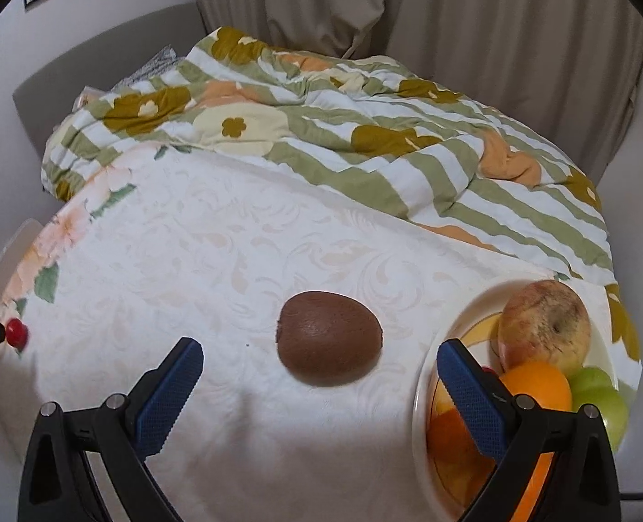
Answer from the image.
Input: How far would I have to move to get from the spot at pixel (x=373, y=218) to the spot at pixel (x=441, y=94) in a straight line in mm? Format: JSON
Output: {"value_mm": 930}
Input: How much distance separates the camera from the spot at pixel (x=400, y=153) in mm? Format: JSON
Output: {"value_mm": 548}
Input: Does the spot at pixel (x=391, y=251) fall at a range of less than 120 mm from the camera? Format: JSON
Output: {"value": false}
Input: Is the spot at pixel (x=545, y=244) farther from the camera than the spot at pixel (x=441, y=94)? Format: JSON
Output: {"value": false}
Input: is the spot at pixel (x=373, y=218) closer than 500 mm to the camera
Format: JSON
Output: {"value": true}
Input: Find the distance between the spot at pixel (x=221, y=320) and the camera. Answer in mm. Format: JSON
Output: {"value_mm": 189}
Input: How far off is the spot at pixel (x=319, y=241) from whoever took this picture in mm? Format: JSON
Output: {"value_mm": 228}
